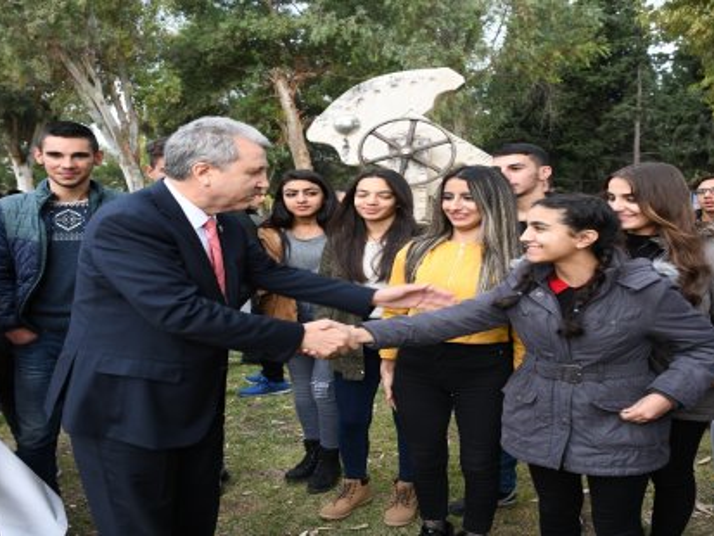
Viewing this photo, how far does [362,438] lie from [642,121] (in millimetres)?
28354

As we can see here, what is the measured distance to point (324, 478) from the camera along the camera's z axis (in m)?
4.20

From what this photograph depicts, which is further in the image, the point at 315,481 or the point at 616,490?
the point at 315,481

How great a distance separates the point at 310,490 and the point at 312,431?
0.36 meters

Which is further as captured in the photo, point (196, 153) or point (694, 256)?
point (694, 256)

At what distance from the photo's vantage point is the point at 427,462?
3.25 metres

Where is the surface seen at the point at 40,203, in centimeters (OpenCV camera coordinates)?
(-146, -30, 344)

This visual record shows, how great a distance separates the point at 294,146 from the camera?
18.6 m

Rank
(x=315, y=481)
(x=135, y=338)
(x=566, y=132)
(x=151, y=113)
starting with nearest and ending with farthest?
(x=135, y=338) → (x=315, y=481) → (x=151, y=113) → (x=566, y=132)

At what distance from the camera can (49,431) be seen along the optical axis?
3.59 meters

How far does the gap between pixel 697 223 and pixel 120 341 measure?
2.33 meters

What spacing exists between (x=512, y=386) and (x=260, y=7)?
19.0 m

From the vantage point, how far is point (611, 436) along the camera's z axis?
2484 mm

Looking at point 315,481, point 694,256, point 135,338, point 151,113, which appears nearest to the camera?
point 135,338

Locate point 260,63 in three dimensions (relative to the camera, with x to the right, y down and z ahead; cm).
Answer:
(-259, -547, 1997)

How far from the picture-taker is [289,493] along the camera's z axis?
421 cm

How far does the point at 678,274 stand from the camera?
9.21 feet

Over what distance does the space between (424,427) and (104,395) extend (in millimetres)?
1405

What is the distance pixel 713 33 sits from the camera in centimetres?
1406

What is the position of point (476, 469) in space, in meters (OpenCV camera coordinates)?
(0.50, 0.84, 3.13)

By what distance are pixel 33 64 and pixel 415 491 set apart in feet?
54.7

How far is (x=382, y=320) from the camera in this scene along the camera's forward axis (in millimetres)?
2894

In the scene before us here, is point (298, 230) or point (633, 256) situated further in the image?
point (298, 230)
